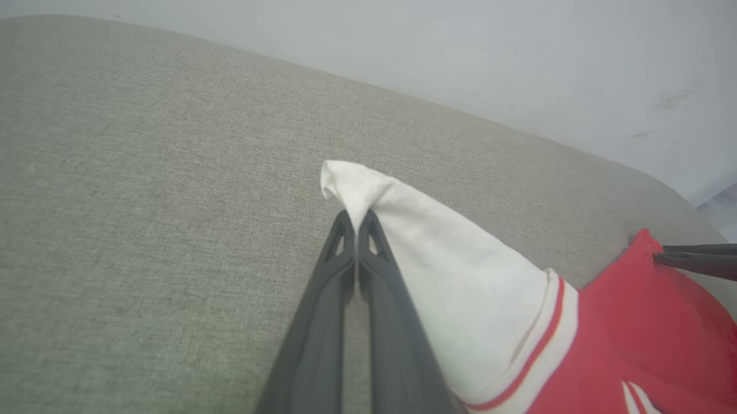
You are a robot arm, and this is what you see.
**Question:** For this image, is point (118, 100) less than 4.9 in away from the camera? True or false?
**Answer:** False.

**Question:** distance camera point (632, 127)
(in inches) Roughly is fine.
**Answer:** 25 in.

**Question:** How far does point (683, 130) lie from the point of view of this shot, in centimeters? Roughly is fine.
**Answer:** 64 cm.

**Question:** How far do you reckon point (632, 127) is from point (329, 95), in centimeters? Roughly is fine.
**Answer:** 73 cm.

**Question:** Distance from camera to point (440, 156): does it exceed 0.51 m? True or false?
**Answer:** False.

